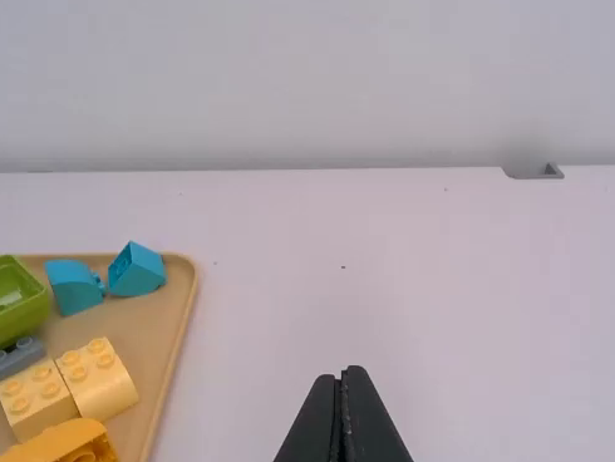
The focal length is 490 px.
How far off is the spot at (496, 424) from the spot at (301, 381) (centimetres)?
12.4 centimetres
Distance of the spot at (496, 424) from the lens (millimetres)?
292 millimetres
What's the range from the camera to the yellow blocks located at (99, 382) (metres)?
0.305 metres
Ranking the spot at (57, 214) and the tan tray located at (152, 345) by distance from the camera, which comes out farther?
the spot at (57, 214)
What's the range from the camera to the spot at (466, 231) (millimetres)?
457 millimetres
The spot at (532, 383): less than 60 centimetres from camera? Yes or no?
yes
